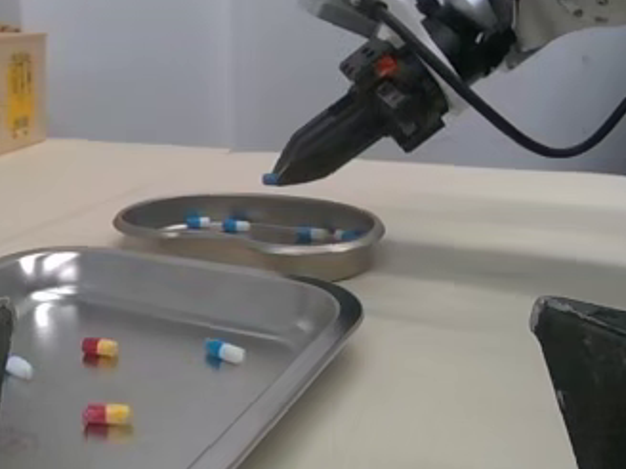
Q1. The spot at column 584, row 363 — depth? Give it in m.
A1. 0.096 meters

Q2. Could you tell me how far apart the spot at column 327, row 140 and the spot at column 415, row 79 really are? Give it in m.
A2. 0.061 meters

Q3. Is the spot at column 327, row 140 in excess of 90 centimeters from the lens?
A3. no

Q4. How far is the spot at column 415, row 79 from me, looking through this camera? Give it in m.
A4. 0.420 meters

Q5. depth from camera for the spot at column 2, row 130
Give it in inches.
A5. 30.6 inches

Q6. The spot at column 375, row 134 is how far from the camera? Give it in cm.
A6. 44.1 centimeters

